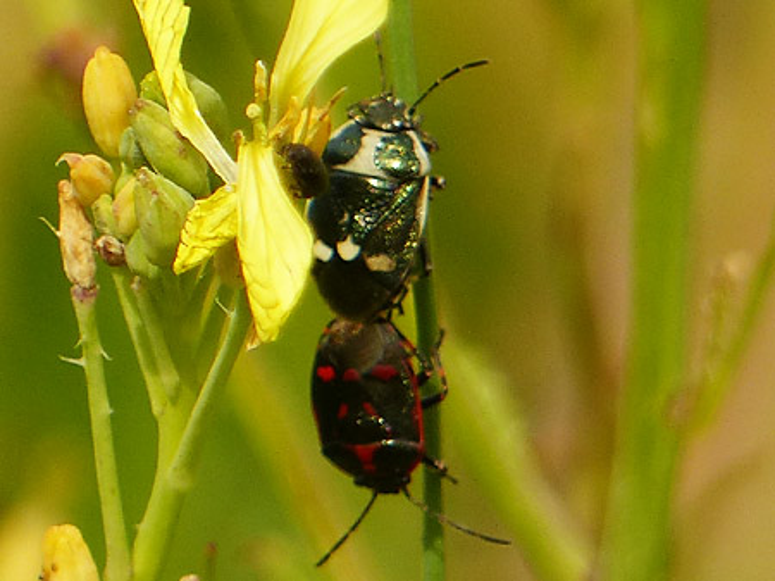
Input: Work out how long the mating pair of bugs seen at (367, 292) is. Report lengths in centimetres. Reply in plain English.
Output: The length of the mating pair of bugs seen at (367, 292) is about 1.3 centimetres.
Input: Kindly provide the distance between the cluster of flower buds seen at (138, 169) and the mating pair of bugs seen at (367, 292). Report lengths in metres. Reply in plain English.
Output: A straight line from the cluster of flower buds seen at (138, 169) to the mating pair of bugs seen at (367, 292) would be 0.009 metres long.
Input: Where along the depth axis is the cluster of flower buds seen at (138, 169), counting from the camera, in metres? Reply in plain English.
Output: The cluster of flower buds seen at (138, 169) is at a depth of 0.061 metres.
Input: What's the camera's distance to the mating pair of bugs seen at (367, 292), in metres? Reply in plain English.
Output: The camera sees the mating pair of bugs seen at (367, 292) at a depth of 0.067 metres.
